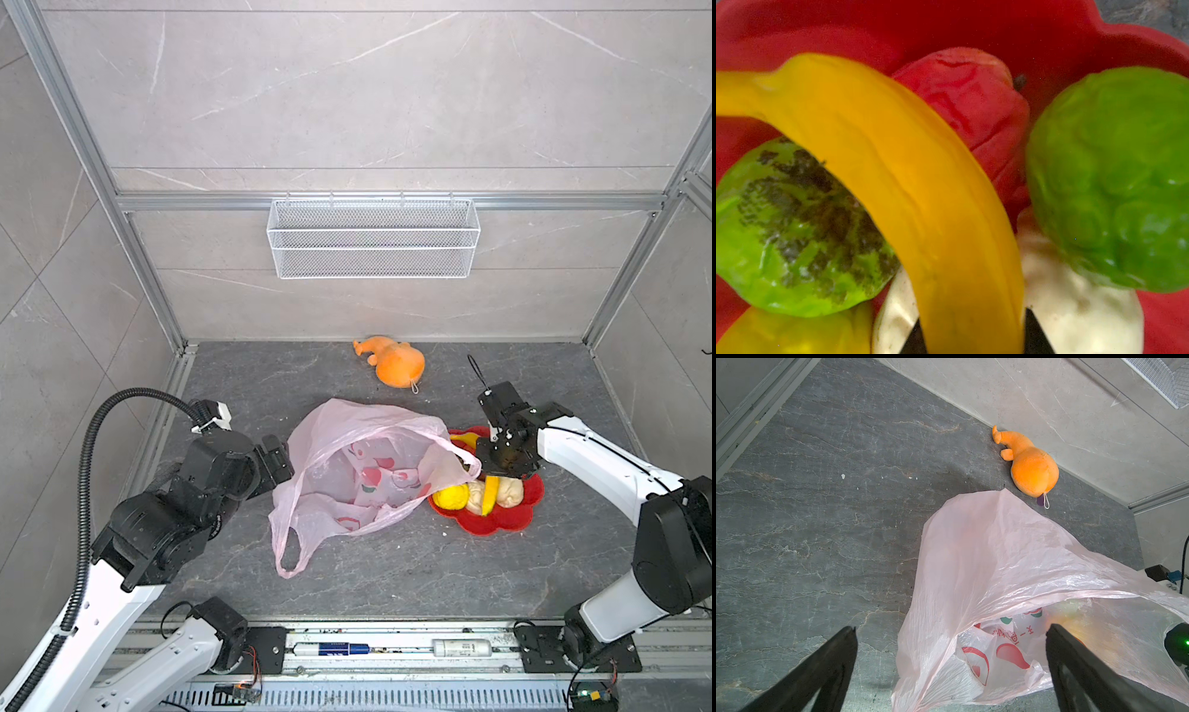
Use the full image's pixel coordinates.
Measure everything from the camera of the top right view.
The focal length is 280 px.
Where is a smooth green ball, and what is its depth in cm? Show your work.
Pixel: (1146, 178)
Edges: (1131, 288), (1157, 69)
Apparent span = sqrt((1157 - 1131)^2 + (288 - 69)^2) = 221 px
Physical span ≈ 6.2 cm
Depth = focal length * physical span / apparent span = 280 * 6.2 / 221 = 7.9 cm
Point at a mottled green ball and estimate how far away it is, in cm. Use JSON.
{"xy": [787, 230], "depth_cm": 9.5}
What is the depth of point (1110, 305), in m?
0.11
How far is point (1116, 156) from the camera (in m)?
0.08
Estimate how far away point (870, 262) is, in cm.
11.0
